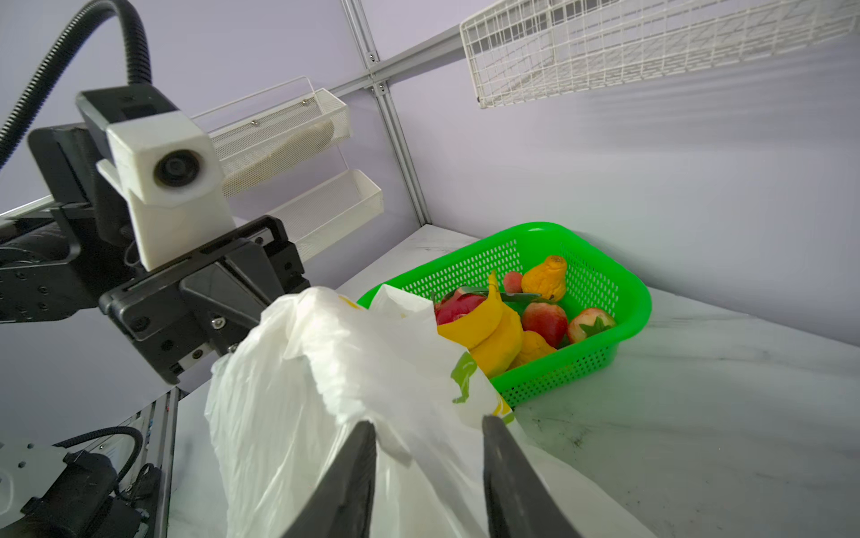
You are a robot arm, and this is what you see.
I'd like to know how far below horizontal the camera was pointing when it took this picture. 32°
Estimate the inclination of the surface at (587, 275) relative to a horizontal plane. 78°
